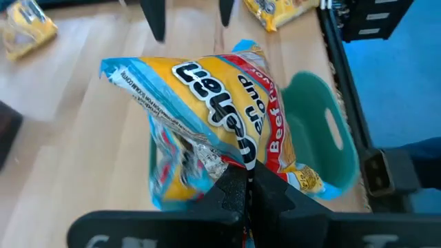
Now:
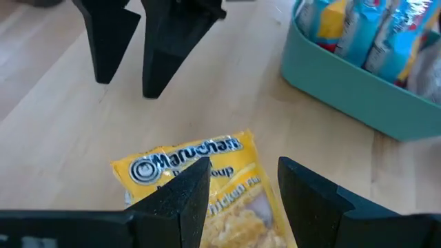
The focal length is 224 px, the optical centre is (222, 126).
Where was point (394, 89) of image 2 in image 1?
hidden
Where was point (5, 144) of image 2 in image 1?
out of view
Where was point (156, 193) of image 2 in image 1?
on the gripper
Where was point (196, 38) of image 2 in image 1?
moved
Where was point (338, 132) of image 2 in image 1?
hidden
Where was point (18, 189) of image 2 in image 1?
out of view
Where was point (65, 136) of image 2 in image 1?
out of view
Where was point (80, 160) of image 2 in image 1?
out of view
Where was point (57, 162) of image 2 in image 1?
out of view
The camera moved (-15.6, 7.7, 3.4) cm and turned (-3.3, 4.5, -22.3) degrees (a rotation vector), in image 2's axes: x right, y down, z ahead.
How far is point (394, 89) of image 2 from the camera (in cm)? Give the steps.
Match in image 1: hidden, so can't triangulate
Depth ≈ 18.6 cm
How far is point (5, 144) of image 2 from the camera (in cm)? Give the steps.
Match in image 1: out of view, so can't triangulate
Depth ≈ 21.3 cm
